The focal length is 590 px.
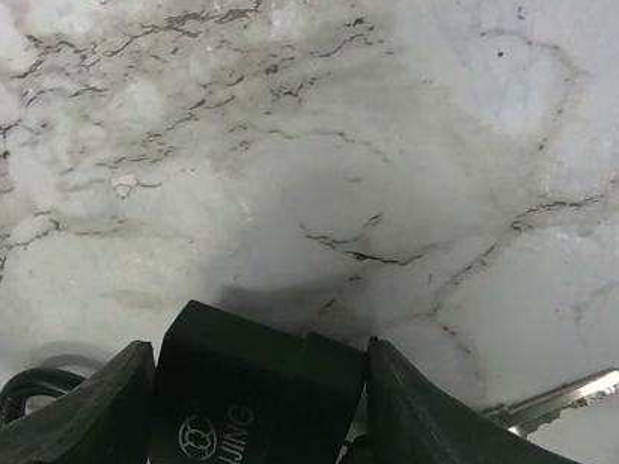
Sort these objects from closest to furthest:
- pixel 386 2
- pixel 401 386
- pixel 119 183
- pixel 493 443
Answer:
pixel 493 443 < pixel 401 386 < pixel 386 2 < pixel 119 183

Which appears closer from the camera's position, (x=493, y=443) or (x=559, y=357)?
(x=493, y=443)

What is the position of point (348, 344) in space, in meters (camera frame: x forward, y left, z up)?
(0.157, -0.010, -0.030)

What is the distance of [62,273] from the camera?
16.8cm

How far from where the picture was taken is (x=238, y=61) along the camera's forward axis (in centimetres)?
14.0

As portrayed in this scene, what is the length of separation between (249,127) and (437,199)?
0.158 feet

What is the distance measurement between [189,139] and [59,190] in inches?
1.64

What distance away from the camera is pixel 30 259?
169 millimetres

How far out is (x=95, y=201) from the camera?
15.9 centimetres

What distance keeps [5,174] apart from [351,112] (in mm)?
97

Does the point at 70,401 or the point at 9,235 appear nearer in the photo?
the point at 70,401

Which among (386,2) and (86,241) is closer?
(386,2)

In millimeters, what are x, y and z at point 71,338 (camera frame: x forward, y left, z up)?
(175, 72, -32)

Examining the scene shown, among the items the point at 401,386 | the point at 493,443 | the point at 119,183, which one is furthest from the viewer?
the point at 119,183

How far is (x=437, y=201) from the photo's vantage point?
0.464 ft

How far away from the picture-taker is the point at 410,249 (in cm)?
14.6

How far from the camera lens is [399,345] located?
0.507ft

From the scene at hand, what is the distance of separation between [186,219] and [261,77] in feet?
0.136

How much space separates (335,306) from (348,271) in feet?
0.035

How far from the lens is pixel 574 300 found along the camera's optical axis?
0.142m

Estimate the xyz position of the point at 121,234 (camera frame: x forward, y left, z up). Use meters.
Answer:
(0.160, 0.052, -0.001)

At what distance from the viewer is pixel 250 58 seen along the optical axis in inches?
5.49

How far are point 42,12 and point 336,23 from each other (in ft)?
0.238
